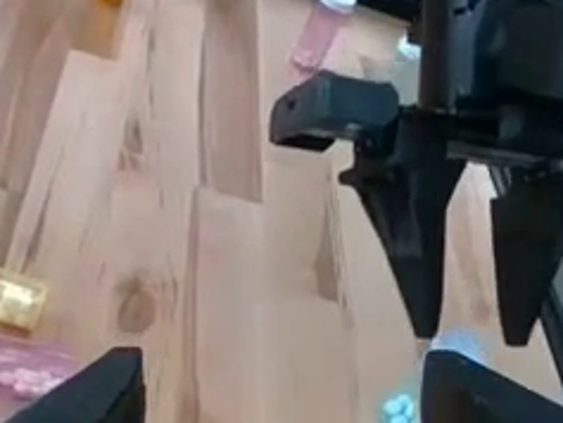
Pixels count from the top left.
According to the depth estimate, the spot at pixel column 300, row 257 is 442 mm from the camera.
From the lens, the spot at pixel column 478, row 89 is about 303 mm away.
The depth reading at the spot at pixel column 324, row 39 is 581 mm.
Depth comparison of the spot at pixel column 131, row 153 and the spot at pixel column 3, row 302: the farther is the spot at pixel column 131, row 153.
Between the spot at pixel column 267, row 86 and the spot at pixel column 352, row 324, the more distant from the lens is the spot at pixel column 267, row 86.
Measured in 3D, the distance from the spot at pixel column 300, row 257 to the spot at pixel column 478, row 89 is 170 mm.
